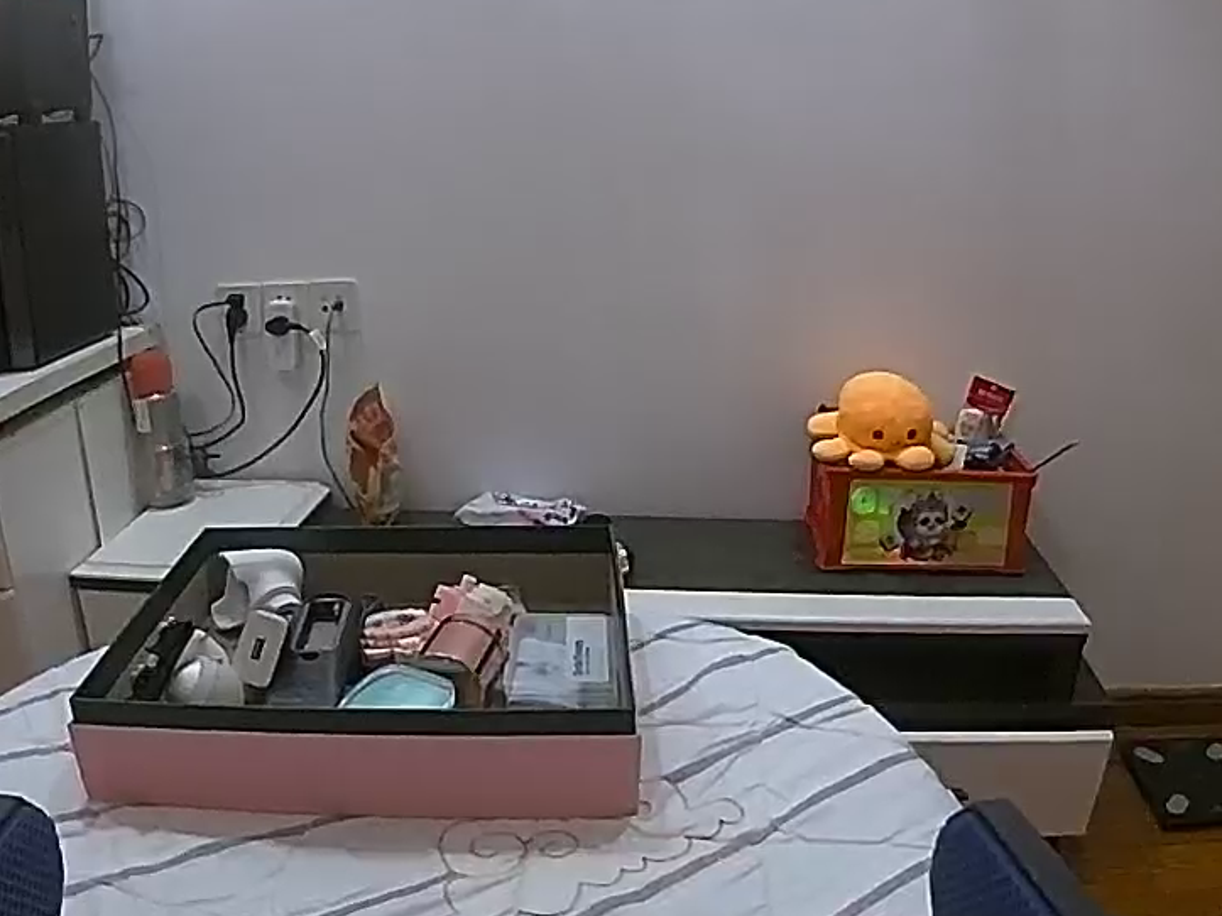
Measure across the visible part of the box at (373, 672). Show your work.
True size: about 29.0 cm
Endpoints: (87, 676), (628, 670)
Size in the image = sqrt((628 - 87)^2 + (676 - 670)^2) = 541 px
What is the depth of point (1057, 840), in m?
1.35
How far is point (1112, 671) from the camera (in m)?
1.66
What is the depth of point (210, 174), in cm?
163.0
